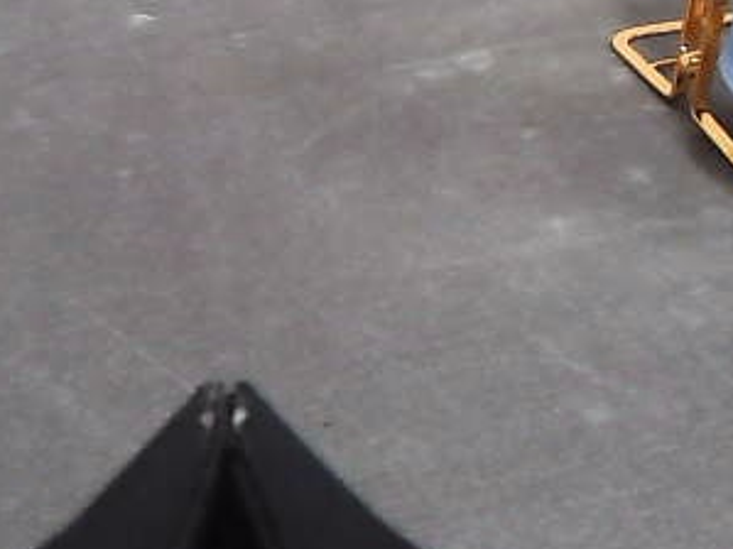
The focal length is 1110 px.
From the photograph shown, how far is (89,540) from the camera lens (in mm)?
91

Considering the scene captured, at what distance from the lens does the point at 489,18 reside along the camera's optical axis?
1.518ft

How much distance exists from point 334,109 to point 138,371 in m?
0.15

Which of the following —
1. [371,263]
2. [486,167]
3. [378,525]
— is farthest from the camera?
[486,167]

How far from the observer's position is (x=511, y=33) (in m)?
0.45

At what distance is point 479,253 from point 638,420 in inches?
2.91

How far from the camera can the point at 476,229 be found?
34.8 centimetres

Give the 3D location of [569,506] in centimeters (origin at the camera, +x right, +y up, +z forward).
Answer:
(4.5, -5.2, 26.5)

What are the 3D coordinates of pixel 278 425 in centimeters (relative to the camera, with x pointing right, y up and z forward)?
(-0.9, -1.6, 12.0)

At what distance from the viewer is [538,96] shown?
1.346 feet

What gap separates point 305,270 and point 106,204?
0.249 feet

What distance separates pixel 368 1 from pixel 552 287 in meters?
0.20

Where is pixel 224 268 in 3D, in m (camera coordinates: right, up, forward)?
(-0.043, 0.002, 0.333)

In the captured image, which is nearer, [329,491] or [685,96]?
[329,491]

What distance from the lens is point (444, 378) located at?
296 millimetres

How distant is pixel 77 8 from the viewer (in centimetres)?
48.1

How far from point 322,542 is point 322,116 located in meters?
0.32

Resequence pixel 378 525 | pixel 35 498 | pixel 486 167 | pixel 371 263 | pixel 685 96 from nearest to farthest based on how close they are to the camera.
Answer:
pixel 378 525
pixel 35 498
pixel 371 263
pixel 486 167
pixel 685 96

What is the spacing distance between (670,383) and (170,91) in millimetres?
217

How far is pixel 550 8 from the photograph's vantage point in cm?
46.7

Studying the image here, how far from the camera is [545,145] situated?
15.13 inches

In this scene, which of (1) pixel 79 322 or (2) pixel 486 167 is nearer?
(1) pixel 79 322

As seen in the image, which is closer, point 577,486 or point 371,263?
point 577,486
